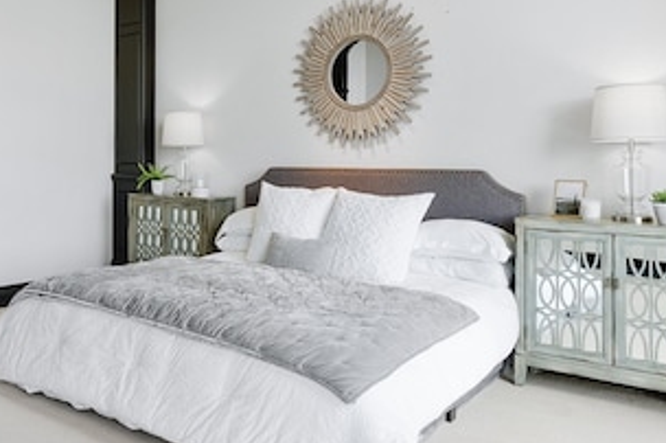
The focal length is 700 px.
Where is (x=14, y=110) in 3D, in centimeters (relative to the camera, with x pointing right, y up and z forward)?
(-238, 82, 485)

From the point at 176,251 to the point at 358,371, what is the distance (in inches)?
117

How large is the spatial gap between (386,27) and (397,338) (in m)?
2.44

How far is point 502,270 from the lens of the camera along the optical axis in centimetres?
374

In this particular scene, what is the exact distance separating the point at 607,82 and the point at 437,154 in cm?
99

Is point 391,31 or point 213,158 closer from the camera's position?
point 391,31

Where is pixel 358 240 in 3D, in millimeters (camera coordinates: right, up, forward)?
(110, -86, 3703)

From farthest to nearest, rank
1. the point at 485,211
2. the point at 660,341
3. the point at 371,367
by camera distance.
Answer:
the point at 485,211 > the point at 660,341 > the point at 371,367

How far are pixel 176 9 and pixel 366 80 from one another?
185 cm

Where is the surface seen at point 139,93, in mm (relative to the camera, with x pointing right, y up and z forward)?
(-1586, 1047, 5475)

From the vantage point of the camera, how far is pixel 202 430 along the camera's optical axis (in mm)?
2583

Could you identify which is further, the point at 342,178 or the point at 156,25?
the point at 156,25

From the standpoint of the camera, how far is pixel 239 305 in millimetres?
2884

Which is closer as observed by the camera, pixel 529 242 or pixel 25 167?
pixel 529 242

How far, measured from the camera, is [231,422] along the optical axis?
8.30 ft

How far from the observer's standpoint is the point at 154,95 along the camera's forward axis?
557 centimetres

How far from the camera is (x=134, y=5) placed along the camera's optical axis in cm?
543

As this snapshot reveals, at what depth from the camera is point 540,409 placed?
3.41 m

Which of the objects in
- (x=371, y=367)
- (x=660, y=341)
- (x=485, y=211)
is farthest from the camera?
(x=485, y=211)

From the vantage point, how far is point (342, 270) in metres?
3.63

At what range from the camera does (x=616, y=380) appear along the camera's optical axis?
3.50 meters

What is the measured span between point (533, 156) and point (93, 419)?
2.66 metres

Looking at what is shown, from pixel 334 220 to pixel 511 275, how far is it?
0.92 metres
